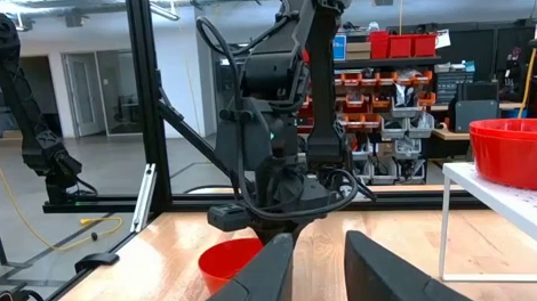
so is the red bowl at column 530, row 163 left of the tool tip or what
Nope
Teleop check — nudging the hand 10 centimeters forward, would it still be short of the red bowl at column 530, row 163?
Yep
